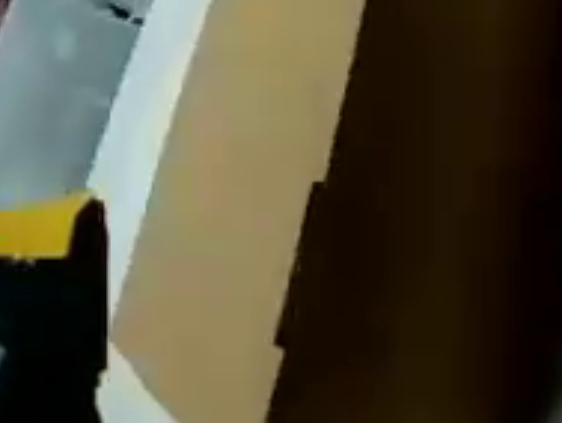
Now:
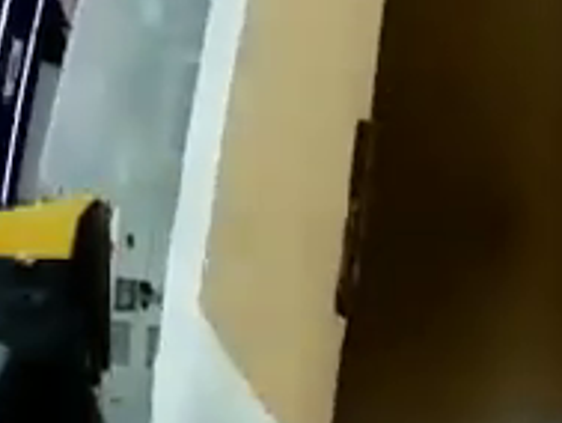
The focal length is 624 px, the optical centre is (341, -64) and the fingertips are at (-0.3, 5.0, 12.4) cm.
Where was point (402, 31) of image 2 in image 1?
[358, 111]
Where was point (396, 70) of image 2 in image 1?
[350, 141]
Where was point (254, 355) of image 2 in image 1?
[167, 387]
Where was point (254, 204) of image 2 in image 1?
[186, 238]
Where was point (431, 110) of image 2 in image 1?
[375, 177]
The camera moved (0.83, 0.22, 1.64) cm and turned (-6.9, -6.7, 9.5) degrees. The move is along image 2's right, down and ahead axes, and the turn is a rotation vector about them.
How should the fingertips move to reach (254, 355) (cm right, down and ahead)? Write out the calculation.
Match in image 1: (167, 387)
Lens distortion: too large to triangulate
Depth by eye ≈ 15.3 cm
Right of the camera ≈ -2.6 cm
Down from the camera ≈ 12.4 cm
Offset = (right, down, depth) − fingertips = (-2.6, 12.4, 15.3) − (-0.3, 5.0, 12.4) = (-2.3, 7.4, 2.9) cm
Is that point where the fingertips would close? no
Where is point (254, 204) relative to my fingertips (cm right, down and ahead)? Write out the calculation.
Match in image 1: (186, 238)
Lens distortion: too large to triangulate
Depth by eye ≈ 19.2 cm
Right of the camera ≈ -2.9 cm
Down from the camera ≈ 8.8 cm
Offset = (right, down, depth) − fingertips = (-2.9, 8.8, 19.2) − (-0.3, 5.0, 12.4) = (-2.6, 3.8, 6.8) cm
Is that point where the fingertips would close? no
